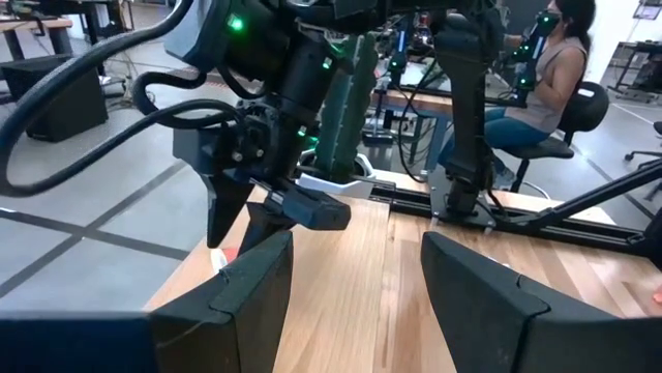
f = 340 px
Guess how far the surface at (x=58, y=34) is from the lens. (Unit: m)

3.073 m

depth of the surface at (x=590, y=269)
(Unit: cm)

60.2 cm

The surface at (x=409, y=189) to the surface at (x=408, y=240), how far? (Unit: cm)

18.2 cm

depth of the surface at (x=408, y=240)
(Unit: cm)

63.4 cm

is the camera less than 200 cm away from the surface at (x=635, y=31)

No

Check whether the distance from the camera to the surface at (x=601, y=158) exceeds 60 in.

Yes

